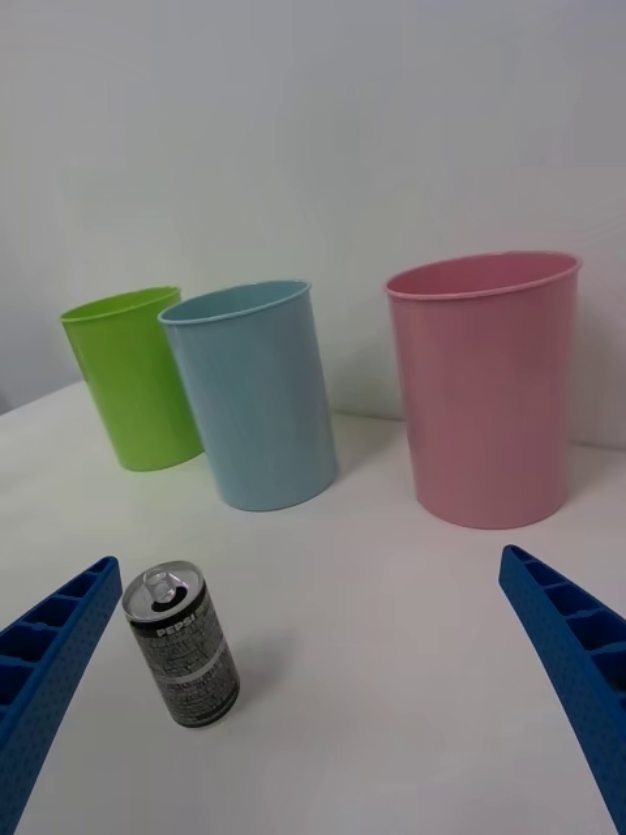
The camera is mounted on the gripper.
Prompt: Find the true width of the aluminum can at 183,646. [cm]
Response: About 5.1 centimeters.

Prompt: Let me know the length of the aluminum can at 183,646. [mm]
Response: Probably 115 millimeters.

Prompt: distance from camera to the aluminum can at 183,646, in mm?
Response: 315 millimeters or so.

